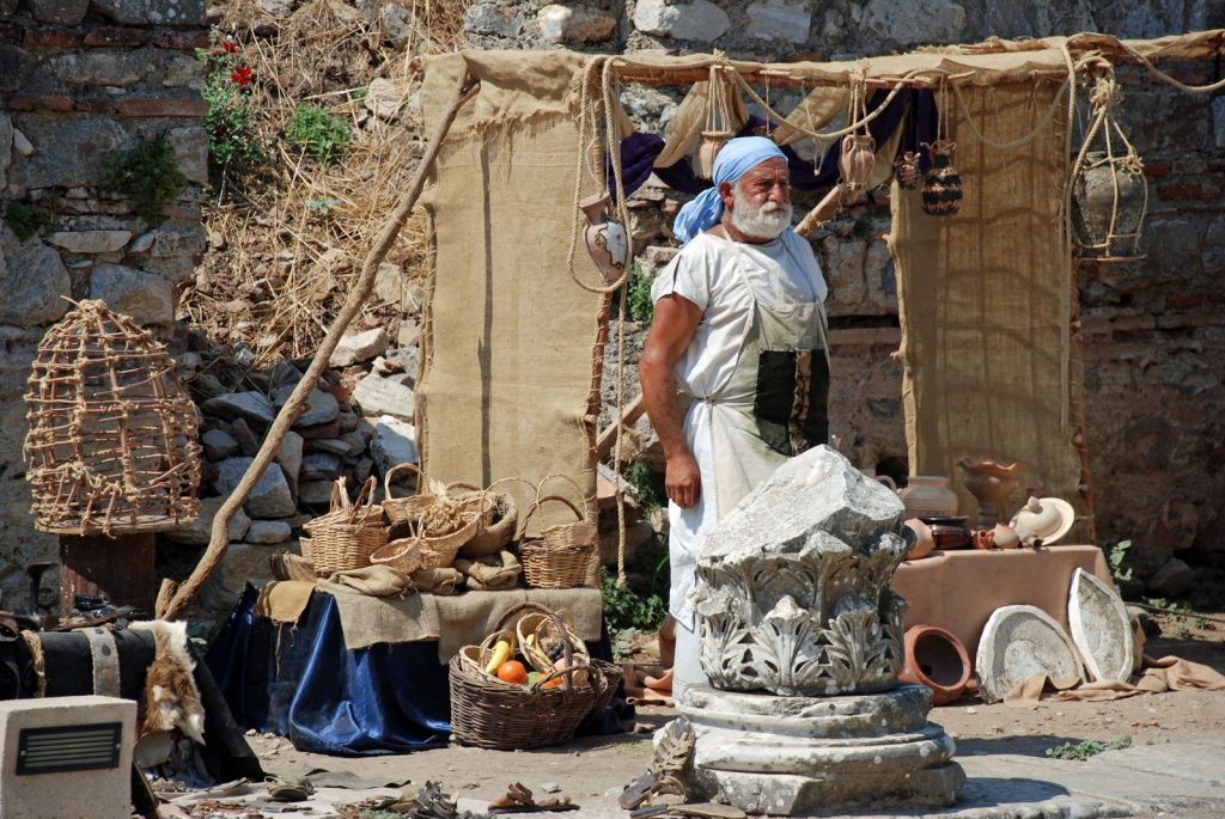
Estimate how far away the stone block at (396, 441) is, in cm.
1449.9
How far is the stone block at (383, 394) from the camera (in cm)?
1528.6
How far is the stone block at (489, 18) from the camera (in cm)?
1465.9
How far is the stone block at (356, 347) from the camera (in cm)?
1581.9
